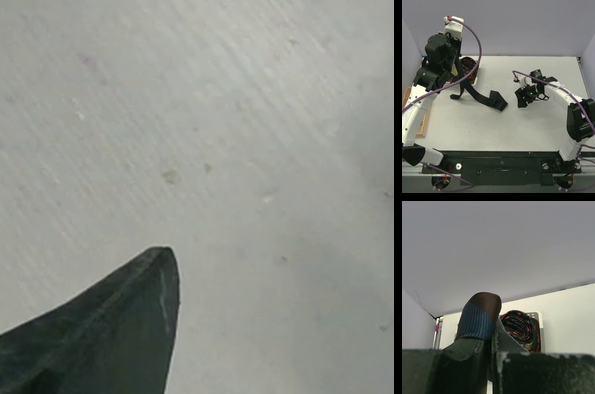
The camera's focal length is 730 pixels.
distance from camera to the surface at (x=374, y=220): 21.2cm.
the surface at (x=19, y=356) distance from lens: 9.6cm.
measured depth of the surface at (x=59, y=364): 9.2cm.
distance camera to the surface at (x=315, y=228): 22.0cm.
